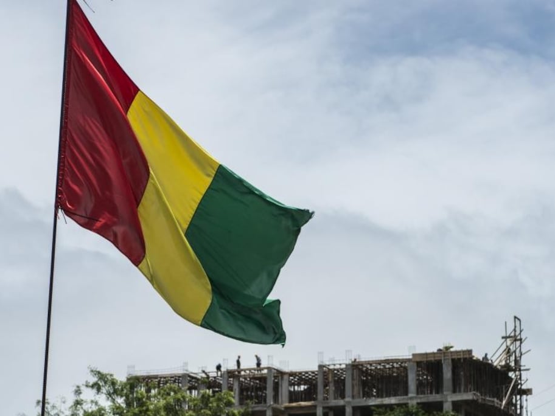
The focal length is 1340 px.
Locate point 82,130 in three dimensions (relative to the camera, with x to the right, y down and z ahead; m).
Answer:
(-2.83, -1.13, 19.43)

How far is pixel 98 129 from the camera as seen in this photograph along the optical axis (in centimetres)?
1977

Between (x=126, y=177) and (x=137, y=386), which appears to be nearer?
(x=126, y=177)

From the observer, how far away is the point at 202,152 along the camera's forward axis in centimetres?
2141

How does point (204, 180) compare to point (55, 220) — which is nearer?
point (55, 220)

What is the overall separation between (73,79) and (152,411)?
118 ft

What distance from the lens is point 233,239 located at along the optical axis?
21.3m

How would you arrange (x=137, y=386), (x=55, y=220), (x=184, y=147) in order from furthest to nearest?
(x=137, y=386)
(x=184, y=147)
(x=55, y=220)

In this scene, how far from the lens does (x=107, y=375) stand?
5521 cm

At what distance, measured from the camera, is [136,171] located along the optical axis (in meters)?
20.4

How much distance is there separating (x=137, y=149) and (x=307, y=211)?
3.01 m

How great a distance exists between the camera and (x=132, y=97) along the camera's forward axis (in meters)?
20.7

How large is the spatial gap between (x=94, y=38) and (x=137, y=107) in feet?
4.84

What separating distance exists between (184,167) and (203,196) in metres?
0.55

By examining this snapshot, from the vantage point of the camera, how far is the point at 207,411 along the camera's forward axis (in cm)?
5688

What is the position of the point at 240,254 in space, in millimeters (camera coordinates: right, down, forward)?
(-591, 735, 21179)

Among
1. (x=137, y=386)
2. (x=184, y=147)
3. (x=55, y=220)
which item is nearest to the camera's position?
(x=55, y=220)

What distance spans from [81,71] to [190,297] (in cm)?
378

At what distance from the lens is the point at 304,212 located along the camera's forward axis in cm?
2157

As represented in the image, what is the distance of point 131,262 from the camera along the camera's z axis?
20013mm

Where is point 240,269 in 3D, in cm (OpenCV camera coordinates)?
(-58, 96, 2110)

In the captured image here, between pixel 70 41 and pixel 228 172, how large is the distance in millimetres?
3745
